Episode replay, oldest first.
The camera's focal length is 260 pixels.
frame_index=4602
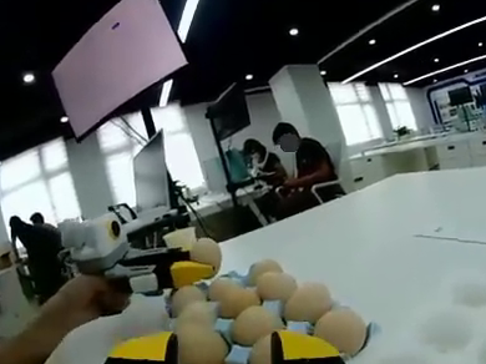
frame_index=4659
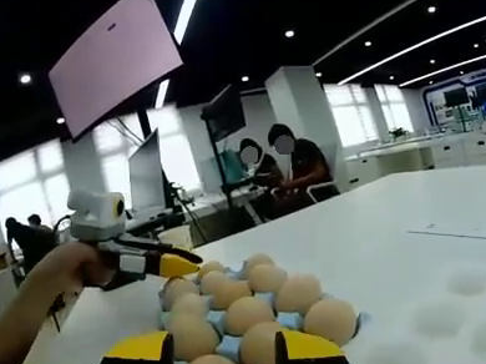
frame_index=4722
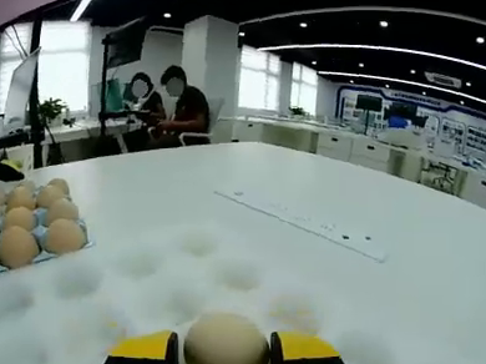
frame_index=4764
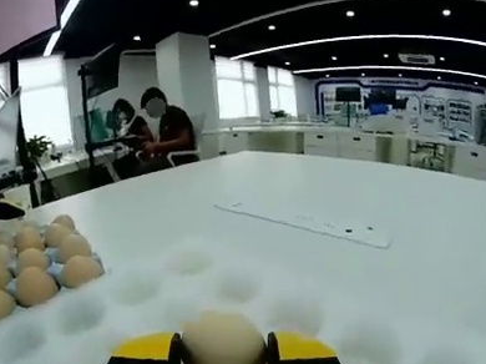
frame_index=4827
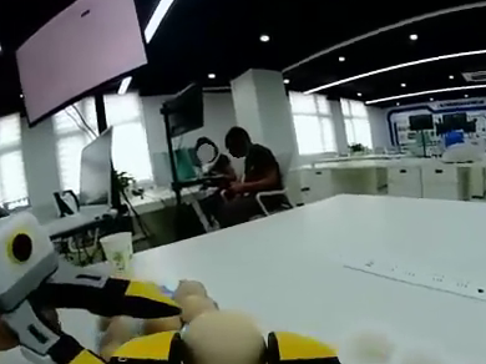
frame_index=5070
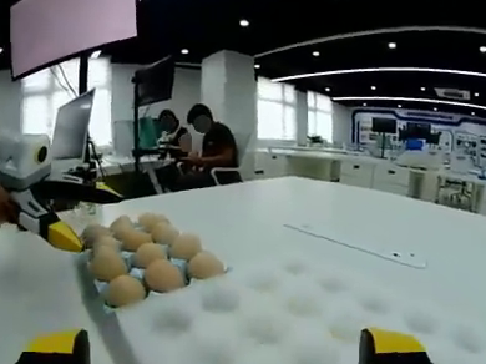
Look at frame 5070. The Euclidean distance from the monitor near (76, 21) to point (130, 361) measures 0.9 metres.
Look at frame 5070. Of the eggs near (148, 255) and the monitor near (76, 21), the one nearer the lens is the eggs.
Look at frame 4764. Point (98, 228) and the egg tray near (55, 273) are 0.2 metres apart.
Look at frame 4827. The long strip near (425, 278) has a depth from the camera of 0.3 metres.
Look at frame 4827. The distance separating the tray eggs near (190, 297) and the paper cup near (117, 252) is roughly 0.3 metres.
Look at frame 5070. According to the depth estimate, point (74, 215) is 0.6 metres from the camera.
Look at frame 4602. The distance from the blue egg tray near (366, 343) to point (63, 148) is 5.2 metres.
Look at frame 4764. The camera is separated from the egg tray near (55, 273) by 0.2 metres.
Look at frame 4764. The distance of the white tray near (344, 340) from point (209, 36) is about 5.1 metres.
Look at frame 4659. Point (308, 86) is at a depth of 4.3 metres.
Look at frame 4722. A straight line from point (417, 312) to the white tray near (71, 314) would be 0.3 metres long.
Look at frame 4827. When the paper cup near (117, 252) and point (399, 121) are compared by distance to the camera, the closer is the paper cup near (117, 252).
